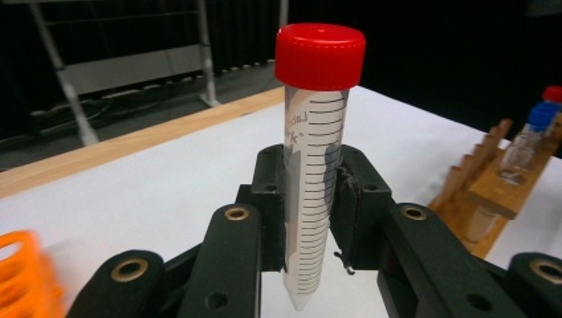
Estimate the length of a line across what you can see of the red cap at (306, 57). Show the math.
Real size ≈ 1.9 cm
Edge pixels: (276, 57), (362, 57)
Size in the image = 362 − 276 = 86 px
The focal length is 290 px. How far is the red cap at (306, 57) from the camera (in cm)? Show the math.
Depth = focal length × real size ÷ size in the image = 290 × 1.9 ÷ 86 = 6.4 cm
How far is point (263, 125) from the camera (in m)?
0.480
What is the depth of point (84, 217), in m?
0.303
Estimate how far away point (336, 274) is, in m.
0.259
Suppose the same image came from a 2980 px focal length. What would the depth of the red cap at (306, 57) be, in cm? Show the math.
Depth = focal length × real size ÷ size in the image = 2980 × 1.9 ÷ 86 = 65.8 cm
